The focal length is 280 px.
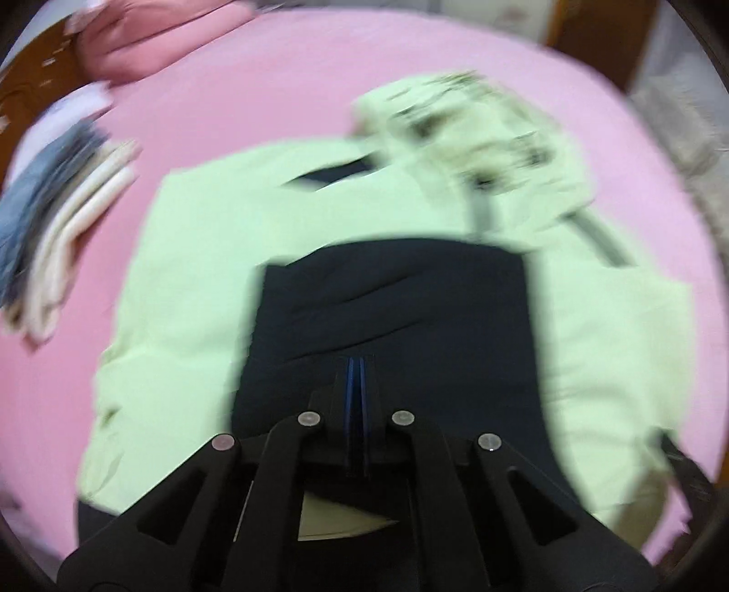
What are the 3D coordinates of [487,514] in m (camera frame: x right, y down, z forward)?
(0.031, 0.054, 0.047)

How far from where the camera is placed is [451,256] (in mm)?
219

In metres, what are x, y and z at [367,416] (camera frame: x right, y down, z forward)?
(0.002, 0.039, 0.084)

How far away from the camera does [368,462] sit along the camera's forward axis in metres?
0.067

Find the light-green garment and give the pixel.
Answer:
(182, 283)

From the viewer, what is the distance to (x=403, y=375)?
0.180 m

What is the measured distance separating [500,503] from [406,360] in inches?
5.54

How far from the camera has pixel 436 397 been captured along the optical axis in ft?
0.557

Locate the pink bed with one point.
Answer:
[274, 91]

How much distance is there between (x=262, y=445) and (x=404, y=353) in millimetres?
131

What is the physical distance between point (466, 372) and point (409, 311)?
60mm

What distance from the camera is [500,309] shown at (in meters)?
0.205

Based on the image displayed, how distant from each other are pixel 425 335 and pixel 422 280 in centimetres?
4.3

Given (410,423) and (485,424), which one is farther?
(485,424)

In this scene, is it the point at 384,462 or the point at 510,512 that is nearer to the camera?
the point at 510,512

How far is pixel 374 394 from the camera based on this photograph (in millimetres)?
94

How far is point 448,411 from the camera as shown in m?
0.163

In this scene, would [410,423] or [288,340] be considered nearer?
[410,423]

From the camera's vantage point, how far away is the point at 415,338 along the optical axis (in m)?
0.193
